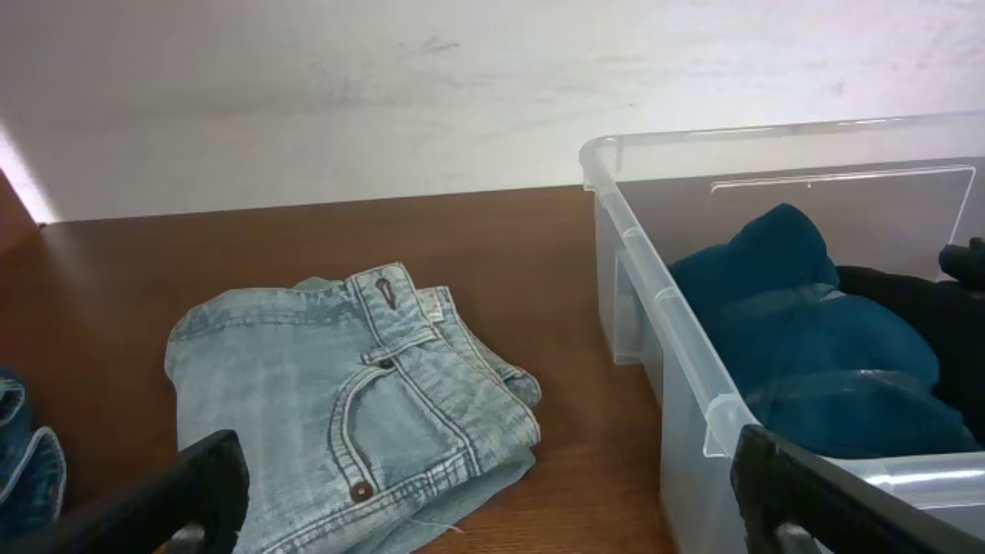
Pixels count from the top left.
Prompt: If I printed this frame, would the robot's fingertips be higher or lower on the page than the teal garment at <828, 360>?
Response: Lower.

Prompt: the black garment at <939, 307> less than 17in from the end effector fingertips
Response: Yes.

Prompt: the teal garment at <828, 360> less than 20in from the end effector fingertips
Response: Yes.

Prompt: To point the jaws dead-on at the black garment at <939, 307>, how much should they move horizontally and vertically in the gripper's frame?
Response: 10.3in right; 2.7in down.

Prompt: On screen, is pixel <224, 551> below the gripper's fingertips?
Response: Yes.

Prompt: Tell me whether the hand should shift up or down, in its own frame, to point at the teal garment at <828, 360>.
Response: Down.

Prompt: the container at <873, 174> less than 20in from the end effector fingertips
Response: Yes.

